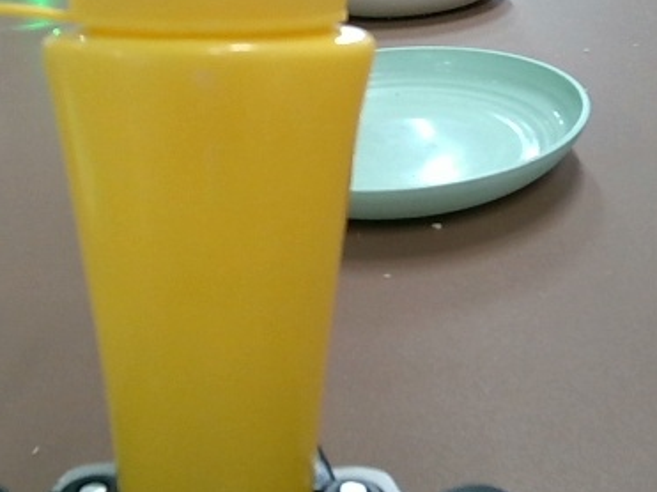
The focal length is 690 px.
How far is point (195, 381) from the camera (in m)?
0.079
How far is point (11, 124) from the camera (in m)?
0.485
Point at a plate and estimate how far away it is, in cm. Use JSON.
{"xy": [390, 2], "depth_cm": 60.1}
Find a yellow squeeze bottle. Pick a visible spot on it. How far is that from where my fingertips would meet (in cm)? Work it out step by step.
Where the fingertips would meet: pixel (240, 441), depth ≈ 16.4 cm
Yellow squeeze bottle: pixel (213, 75), depth ≈ 6.5 cm
Ahead = object depth − fingertip depth = 6.5 − 16.4 = -9.9 cm
Right of the fingertips ≈ 0.4 cm
Down from the fingertips ≈ -7.1 cm
Distance = √(ahead² + right² + down²) = √((-9.9)² + 0.4² + (-7.1)²) = 12.2 cm
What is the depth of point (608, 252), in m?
0.265
